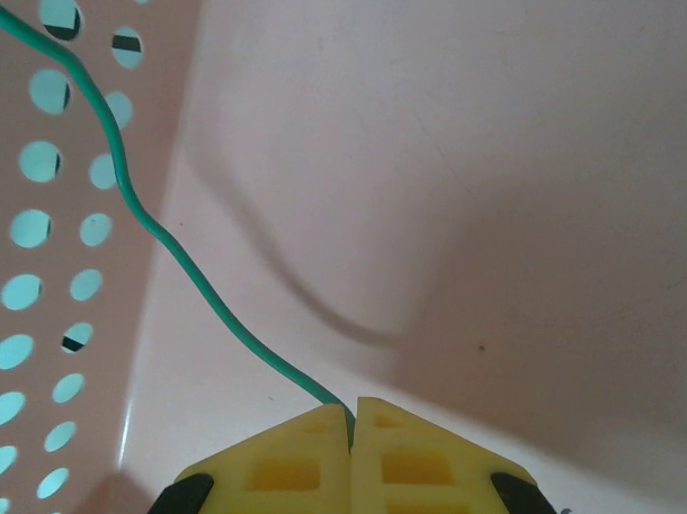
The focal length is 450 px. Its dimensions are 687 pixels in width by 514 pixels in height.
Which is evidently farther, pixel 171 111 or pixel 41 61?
pixel 171 111

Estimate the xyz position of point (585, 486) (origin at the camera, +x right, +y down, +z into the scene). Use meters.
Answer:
(0.051, 0.049, 0.093)

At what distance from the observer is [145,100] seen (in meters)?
0.112

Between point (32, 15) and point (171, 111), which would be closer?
point (32, 15)

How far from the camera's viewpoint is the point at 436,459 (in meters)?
0.070

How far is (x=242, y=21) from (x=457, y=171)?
6.8 cm

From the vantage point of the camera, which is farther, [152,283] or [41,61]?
[152,283]

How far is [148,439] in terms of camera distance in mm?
136

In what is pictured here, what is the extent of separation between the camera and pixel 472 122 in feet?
0.319

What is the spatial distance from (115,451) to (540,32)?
16.3 cm

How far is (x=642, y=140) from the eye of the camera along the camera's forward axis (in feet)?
0.283

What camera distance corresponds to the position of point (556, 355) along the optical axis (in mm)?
94

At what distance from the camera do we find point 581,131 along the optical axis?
9.0 cm

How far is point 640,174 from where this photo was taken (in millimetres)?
87

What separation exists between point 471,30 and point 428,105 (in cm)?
1.7

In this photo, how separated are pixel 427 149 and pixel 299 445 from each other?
0.068 m

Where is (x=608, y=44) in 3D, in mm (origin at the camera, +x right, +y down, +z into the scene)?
(52, -42, 87)
